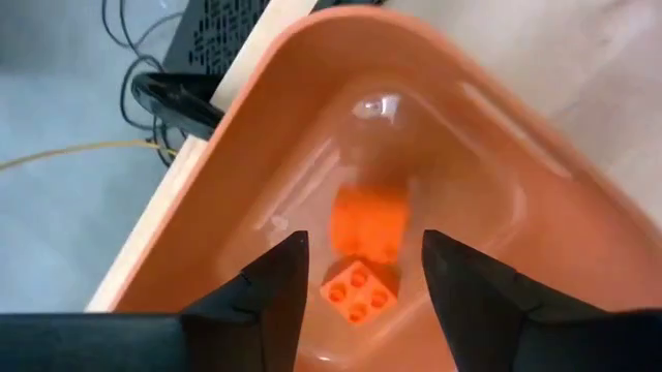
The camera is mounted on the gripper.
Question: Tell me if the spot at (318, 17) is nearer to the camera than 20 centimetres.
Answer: Yes

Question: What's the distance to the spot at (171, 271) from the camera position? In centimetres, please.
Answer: 16.7 centimetres

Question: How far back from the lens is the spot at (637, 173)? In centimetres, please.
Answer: 15.2 centimetres

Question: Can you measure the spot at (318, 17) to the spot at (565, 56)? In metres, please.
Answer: 0.119 metres

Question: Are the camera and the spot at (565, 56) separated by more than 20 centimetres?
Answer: No

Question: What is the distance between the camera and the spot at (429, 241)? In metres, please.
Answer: 0.100 metres

